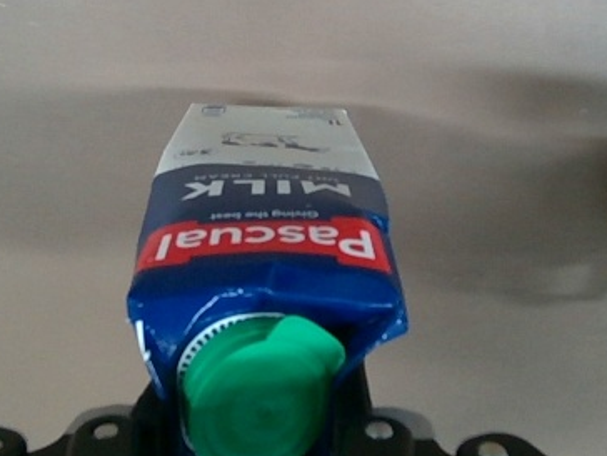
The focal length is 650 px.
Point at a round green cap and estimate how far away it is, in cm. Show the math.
Pixel: (255, 386)
Edges: (185, 398), (327, 398)
Size in pixels = 327 - 185 = 142 px
Actual size: about 2.9 cm
Depth = focal length * actual size / size in pixels = 650 * 2.9 / 142 = 13.3 cm
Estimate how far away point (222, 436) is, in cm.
12.9
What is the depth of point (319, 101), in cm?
36.1
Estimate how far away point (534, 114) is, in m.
0.37
